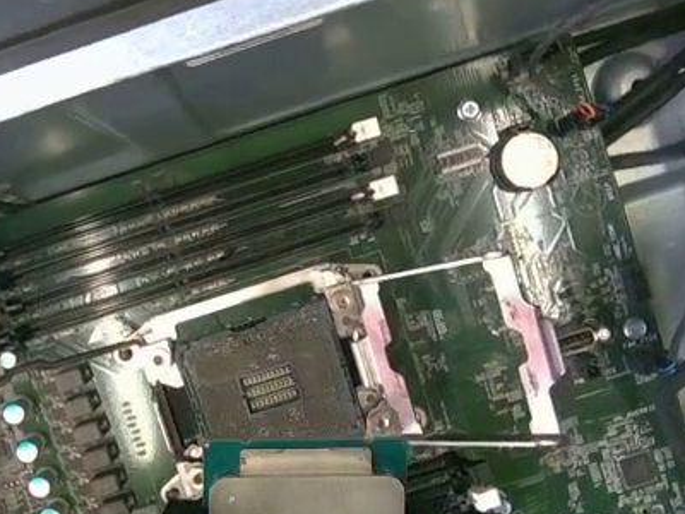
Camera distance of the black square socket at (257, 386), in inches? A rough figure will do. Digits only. 10
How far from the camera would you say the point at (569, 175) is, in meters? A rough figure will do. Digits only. 0.26
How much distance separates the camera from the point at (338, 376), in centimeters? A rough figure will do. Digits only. 25
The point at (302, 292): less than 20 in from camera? Yes
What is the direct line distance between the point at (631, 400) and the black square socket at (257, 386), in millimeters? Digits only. 140
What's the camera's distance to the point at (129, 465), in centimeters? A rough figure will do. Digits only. 25
